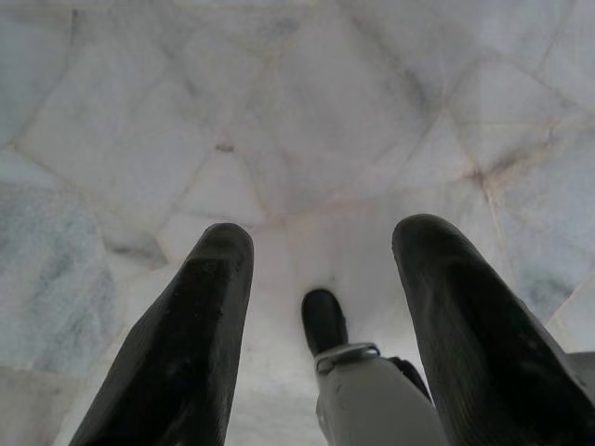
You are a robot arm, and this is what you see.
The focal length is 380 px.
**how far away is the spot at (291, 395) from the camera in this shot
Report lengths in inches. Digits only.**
26

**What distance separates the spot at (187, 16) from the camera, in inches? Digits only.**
28

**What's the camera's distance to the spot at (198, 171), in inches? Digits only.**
27

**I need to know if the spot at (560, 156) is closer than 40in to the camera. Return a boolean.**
True

